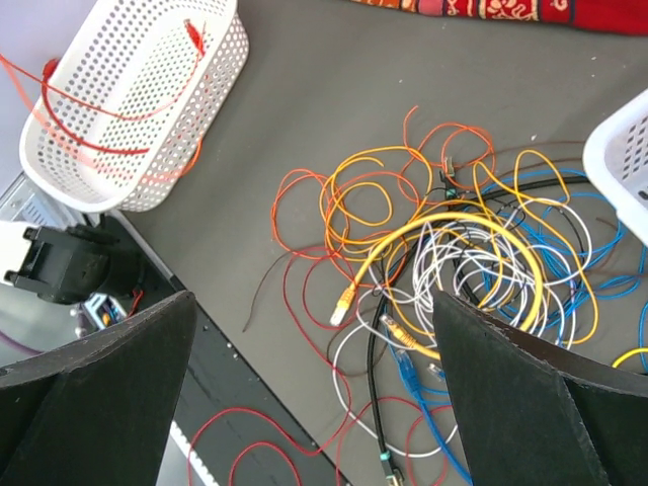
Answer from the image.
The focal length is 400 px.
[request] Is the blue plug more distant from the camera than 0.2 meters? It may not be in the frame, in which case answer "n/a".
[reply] Yes.
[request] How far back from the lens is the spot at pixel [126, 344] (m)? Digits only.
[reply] 0.094
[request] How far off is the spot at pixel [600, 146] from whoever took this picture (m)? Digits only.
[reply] 0.305
